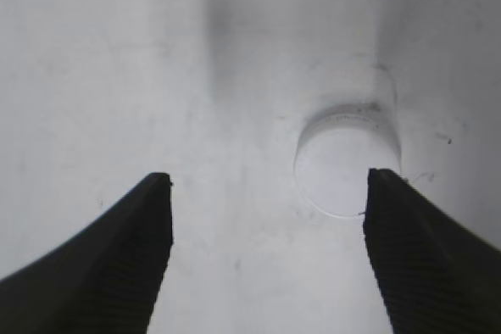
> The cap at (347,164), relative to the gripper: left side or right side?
Right
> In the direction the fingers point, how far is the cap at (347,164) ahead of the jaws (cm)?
3.1 cm
